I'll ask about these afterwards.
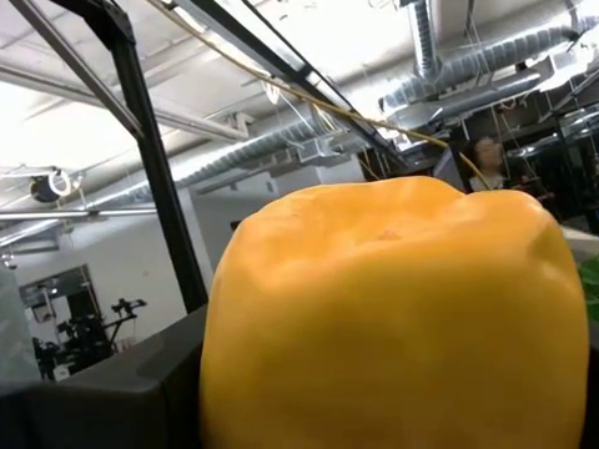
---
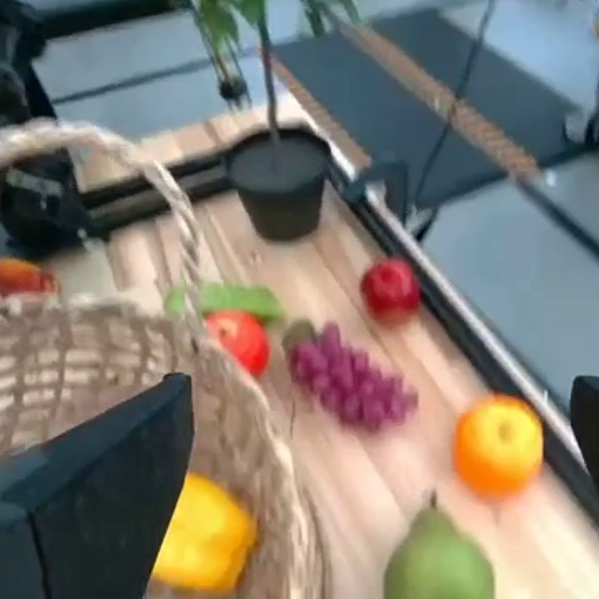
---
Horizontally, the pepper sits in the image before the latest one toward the right.
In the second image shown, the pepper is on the left.
